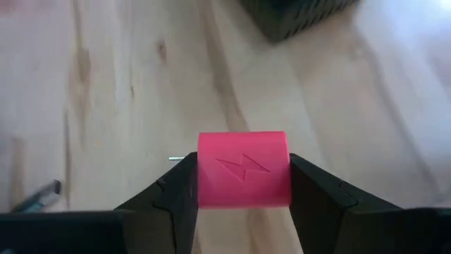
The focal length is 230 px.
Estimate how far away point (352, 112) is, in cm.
15.2
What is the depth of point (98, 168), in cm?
16.1
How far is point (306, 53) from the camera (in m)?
0.17
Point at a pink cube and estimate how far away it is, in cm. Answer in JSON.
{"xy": [244, 169], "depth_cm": 9.4}
